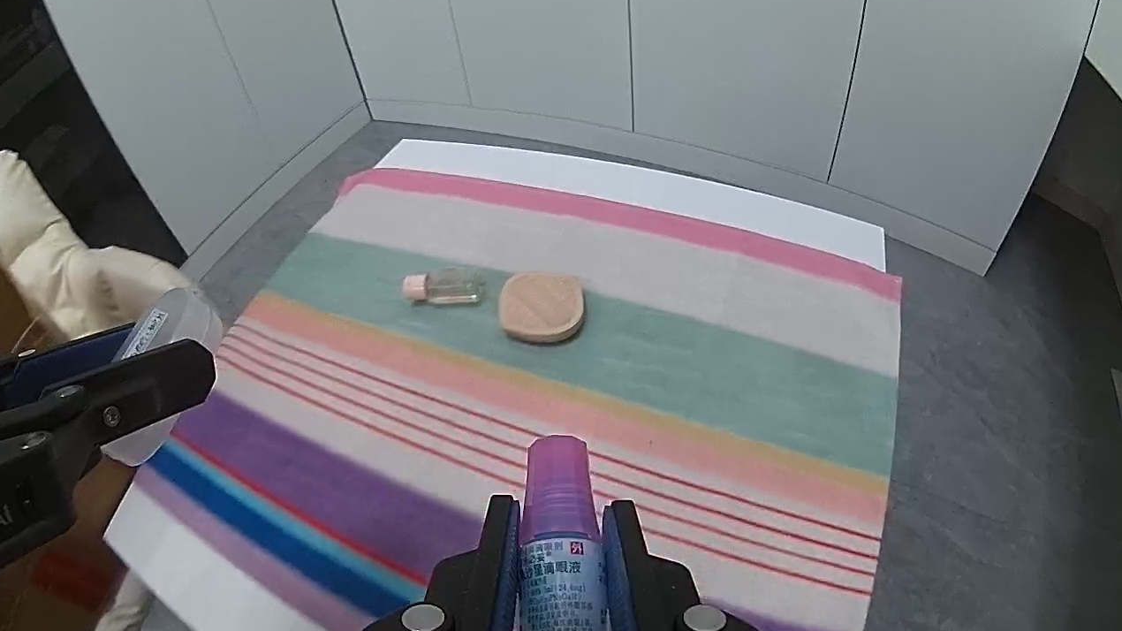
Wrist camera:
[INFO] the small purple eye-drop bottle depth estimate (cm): 10
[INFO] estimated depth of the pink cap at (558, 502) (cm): 11
